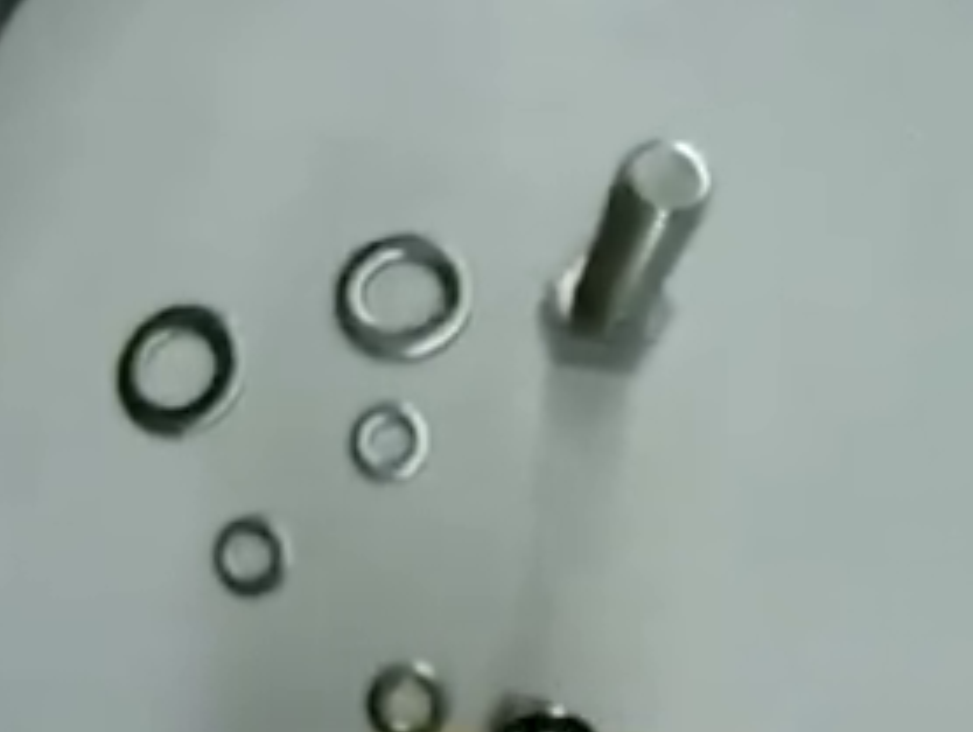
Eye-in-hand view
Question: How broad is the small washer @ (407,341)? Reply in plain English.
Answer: To grasp the small washer @ (407,341), the gripper must open about 34 millimeters.

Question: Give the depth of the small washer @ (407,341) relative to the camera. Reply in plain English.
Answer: From where the picture was taken, the small washer @ (407,341) is about 184 millimeters away.

